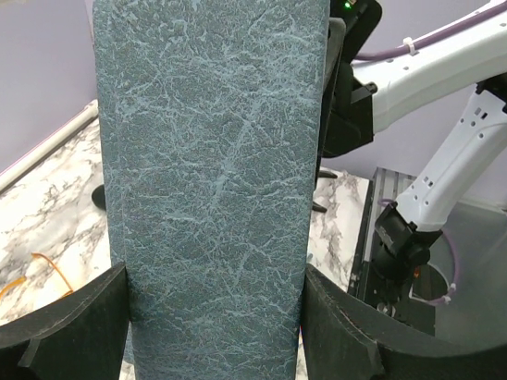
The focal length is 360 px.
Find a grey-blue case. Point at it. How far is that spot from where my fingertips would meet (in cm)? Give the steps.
Where the fingertips would meet: at (215, 271), depth ≈ 14.9 cm
Grey-blue case: at (211, 84), depth ≈ 10.6 cm
Ahead = object depth - fingertip depth = 10.6 - 14.9 = -4.3 cm
Right of the fingertips ≈ 0.1 cm
Down from the fingertips ≈ -6.0 cm
Total distance = √(ahead² + right² + down²) = √((-4.3)² + 0.1² + (-6.0)²) = 7.4 cm
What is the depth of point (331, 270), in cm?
65.5
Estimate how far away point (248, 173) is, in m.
0.113
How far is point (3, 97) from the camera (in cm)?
71.6
